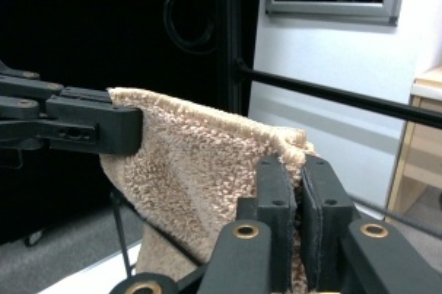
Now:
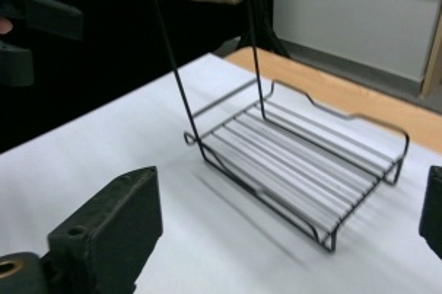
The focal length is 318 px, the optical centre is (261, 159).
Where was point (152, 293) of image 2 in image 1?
out of view
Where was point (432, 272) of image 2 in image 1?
out of view
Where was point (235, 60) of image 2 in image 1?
hidden
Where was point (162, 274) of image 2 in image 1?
out of view
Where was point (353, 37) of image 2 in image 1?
hidden
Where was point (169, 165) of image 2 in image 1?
out of view
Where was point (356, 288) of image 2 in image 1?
out of view
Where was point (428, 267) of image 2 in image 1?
out of view
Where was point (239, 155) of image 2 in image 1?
out of view
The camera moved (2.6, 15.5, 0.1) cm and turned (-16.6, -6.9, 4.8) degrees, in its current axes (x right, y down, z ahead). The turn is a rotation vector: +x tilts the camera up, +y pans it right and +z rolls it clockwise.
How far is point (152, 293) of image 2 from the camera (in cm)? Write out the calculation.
In image 1: out of view, so can't triangulate
Depth: about 27.9 cm
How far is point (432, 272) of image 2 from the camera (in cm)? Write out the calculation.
In image 1: out of view, so can't triangulate
Depth: about 26.4 cm
